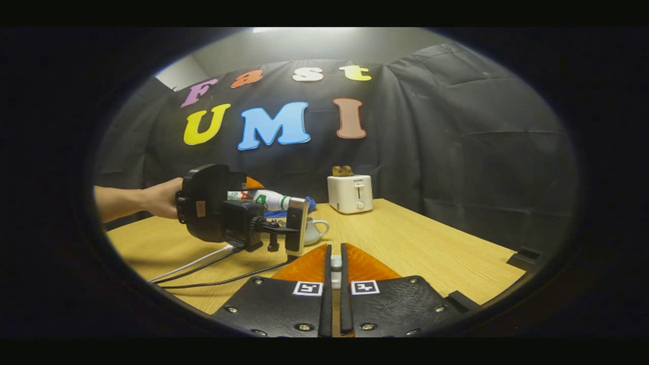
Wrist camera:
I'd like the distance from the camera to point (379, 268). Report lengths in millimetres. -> 91
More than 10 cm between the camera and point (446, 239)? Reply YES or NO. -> YES.
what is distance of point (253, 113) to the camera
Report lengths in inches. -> 28.4
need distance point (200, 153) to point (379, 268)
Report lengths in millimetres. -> 970
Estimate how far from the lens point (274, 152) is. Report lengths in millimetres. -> 725
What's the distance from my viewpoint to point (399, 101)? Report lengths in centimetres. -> 73.0
